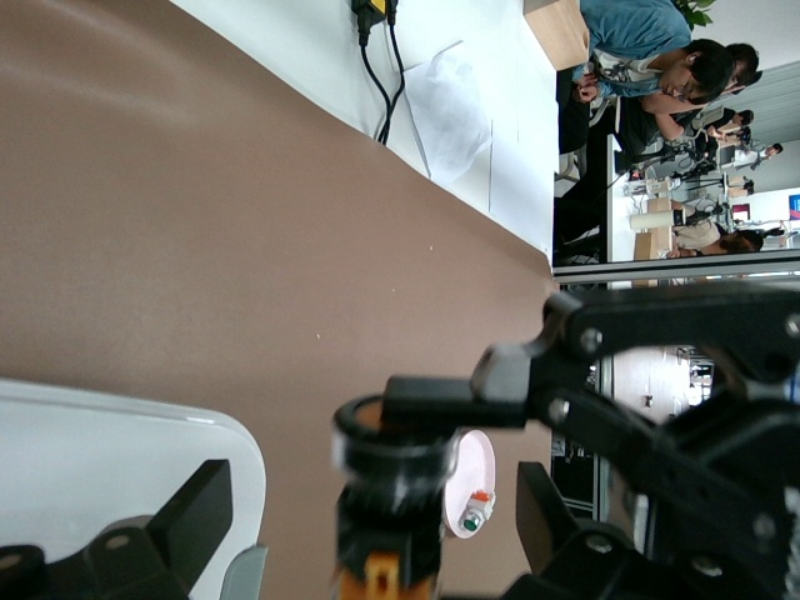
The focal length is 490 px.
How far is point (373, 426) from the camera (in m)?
0.217
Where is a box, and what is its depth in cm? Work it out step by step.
Pixel: (556, 24)
Edge pixels: (536, 37), (584, 22)
Apparent size = √((584 - 536)² + (37 - 22)²) = 50 px
Physical size ≈ 11.9 cm
Distance from the camera = focal length × physical size / apparent size = 490 × 11.9 / 50 = 116.6 cm
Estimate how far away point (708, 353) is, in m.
0.208
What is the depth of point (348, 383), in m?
0.627
